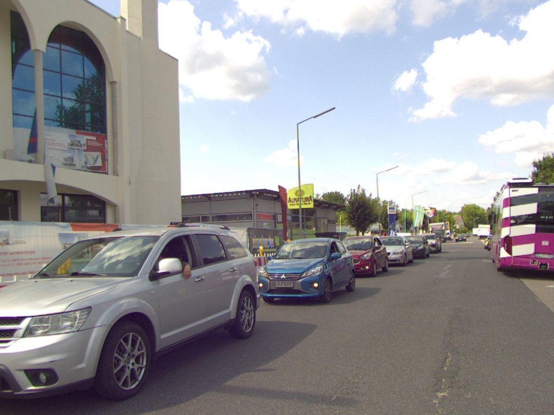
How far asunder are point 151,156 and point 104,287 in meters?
20.7

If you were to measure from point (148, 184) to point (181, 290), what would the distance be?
19011mm

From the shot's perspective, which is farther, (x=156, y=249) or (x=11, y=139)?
(x=11, y=139)

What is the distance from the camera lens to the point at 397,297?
10.6 m

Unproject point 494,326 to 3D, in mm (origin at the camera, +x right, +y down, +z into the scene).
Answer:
(3329, 1782, 7389)

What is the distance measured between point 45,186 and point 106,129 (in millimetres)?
5185

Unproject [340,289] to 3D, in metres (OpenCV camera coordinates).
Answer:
(1.66, 2.11, 12.40)

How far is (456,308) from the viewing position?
914cm

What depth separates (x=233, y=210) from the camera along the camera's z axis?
3557 centimetres

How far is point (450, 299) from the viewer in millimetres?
10256

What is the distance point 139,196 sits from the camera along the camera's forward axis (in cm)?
2312

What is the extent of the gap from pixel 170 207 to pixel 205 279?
20722 millimetres

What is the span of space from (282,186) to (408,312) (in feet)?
87.0

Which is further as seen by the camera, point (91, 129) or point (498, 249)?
point (91, 129)

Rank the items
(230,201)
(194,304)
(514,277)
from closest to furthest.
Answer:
(194,304), (514,277), (230,201)

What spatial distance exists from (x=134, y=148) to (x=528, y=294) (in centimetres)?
1846

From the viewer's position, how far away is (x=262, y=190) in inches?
1445

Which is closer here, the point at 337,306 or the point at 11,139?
the point at 337,306

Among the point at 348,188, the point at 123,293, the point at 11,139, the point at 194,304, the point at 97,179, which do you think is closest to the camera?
the point at 123,293

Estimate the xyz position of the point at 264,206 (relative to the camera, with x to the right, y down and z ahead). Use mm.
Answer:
(-1095, -43, 37141)

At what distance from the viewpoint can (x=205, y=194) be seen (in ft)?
119

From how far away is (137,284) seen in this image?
4556 mm

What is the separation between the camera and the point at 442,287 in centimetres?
1242
